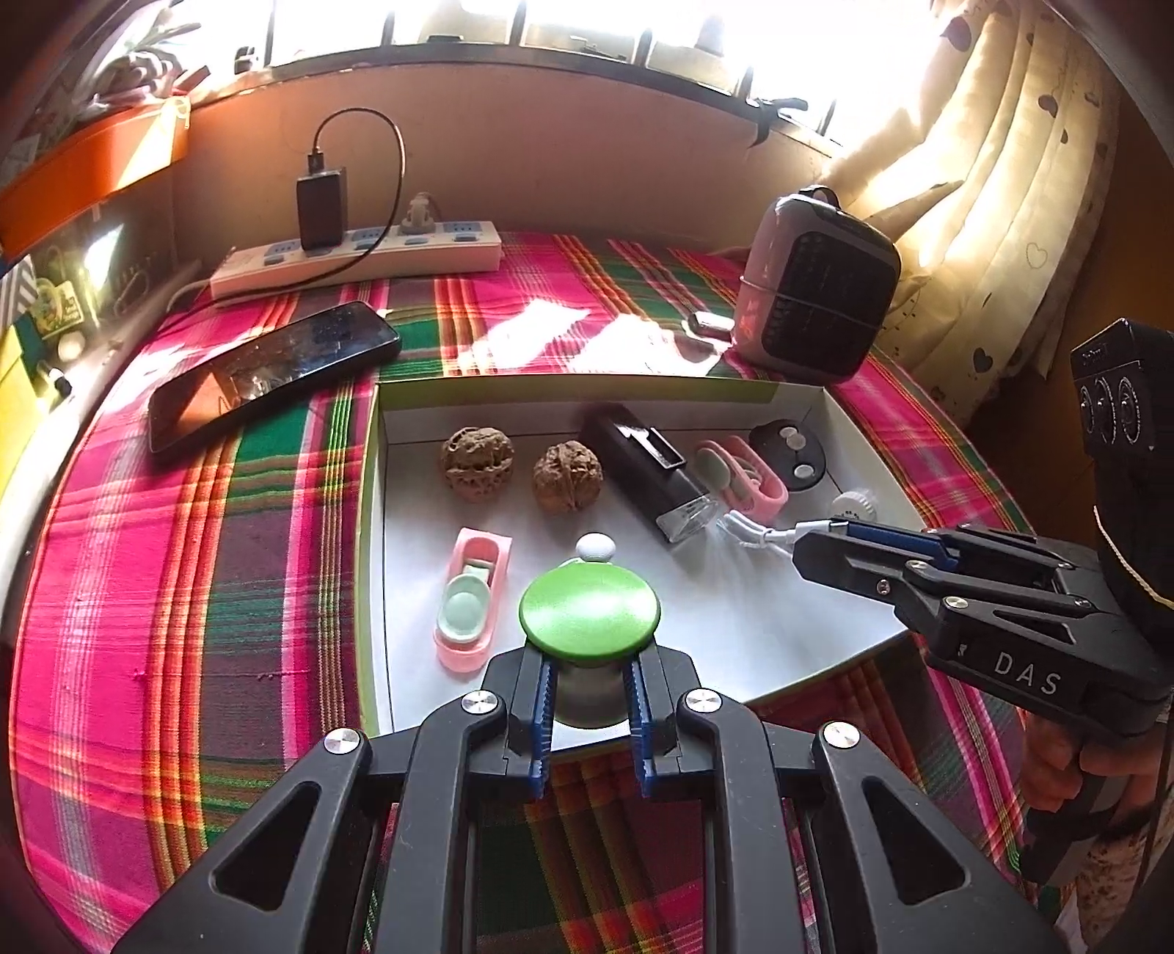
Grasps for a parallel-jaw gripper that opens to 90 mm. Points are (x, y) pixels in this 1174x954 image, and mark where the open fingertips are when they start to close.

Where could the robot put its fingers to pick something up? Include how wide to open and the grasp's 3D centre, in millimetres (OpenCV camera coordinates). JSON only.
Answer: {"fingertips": [[419, 599], [533, 621]], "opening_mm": 40, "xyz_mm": [-37, 38, 146]}

